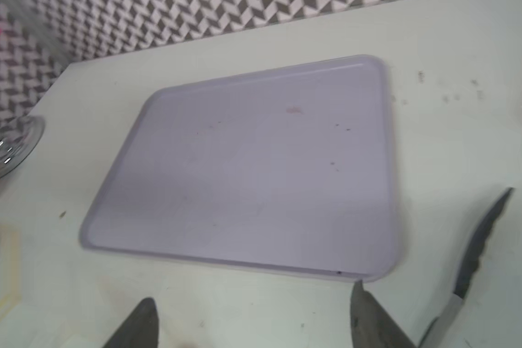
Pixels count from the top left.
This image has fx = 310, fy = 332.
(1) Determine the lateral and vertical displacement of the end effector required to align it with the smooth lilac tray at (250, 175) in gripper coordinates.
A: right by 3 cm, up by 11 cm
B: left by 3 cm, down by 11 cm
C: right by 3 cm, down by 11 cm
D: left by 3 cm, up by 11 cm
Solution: C
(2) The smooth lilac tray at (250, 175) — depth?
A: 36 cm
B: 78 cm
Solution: A
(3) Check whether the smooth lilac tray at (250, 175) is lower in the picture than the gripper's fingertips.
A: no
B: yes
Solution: A
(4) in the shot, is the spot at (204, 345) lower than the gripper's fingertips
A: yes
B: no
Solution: A
